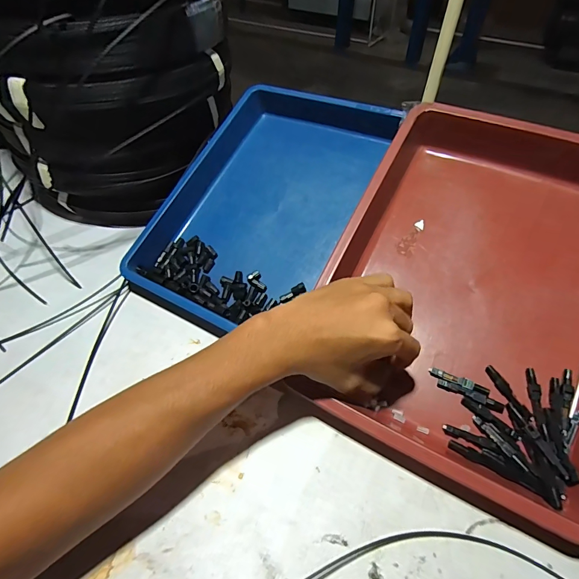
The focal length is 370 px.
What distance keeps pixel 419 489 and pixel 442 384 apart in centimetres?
9.2

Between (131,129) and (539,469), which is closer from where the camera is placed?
(539,469)

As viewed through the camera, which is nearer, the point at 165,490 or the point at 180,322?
the point at 165,490

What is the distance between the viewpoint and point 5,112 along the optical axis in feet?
1.323

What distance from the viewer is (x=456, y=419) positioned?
326 mm

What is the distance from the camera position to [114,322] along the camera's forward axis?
1.332ft

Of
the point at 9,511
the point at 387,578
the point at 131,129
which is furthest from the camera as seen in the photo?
the point at 131,129

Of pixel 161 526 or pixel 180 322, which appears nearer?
pixel 161 526

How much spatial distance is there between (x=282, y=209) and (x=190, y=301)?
0.511 feet

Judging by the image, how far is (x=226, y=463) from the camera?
311 mm

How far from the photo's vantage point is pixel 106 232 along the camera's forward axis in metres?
0.513

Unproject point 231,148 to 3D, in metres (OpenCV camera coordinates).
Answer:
(-0.078, -0.192, 0.493)

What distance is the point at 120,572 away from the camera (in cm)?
26.4

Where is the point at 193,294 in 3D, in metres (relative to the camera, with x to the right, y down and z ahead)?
(-0.107, 0.005, 0.414)

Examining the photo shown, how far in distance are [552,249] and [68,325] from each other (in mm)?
514

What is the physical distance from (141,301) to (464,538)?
0.376 metres

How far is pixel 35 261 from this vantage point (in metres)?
0.474

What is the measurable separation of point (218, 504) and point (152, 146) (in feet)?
1.293

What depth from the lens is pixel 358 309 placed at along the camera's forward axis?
27.8cm

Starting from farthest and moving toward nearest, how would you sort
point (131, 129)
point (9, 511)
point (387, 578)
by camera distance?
point (131, 129) > point (387, 578) > point (9, 511)

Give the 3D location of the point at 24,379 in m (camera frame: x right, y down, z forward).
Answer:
(-0.252, 0.085, 0.362)

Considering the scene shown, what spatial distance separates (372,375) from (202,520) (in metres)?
0.169

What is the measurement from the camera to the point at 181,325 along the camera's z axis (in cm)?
40.7
